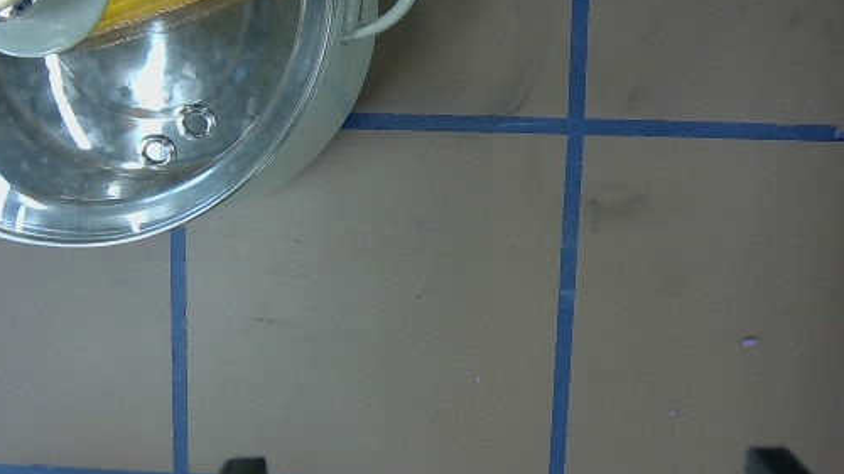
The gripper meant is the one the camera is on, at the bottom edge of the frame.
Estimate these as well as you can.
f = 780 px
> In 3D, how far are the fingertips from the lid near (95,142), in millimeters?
Around 334mm
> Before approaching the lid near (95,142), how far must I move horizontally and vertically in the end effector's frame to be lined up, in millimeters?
198mm left, 55mm up
